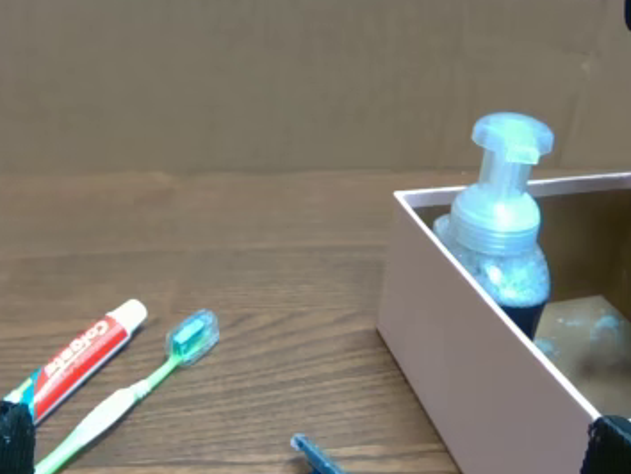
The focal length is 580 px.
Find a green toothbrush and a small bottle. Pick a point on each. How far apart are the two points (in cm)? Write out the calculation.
Green toothbrush: at (191, 337), depth ≈ 35.1 cm
Small bottle: at (489, 228), depth ≈ 27.7 cm
Gap in the image plane ≈ 17.0 cm
Depth gap = 35.1 − 27.7 = 7.4 cm
Total distance = √(gap in the image plane² + depth gap²) = √(17.0² + 7.4²) = 18.5 cm
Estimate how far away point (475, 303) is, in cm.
26.0
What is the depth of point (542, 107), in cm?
62.0
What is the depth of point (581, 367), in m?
0.365
